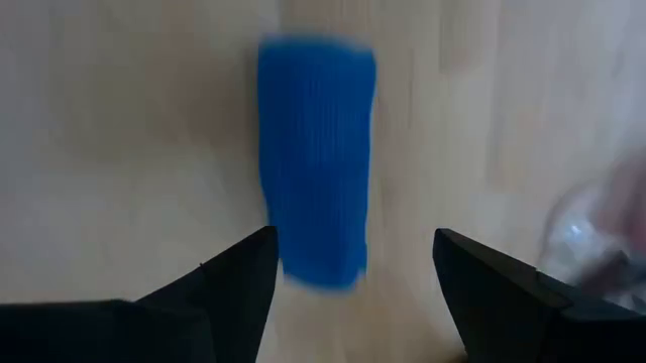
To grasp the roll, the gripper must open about 4.9 centimetres.
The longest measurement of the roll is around 11.0 centimetres.
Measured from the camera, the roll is 13.5 centimetres away.
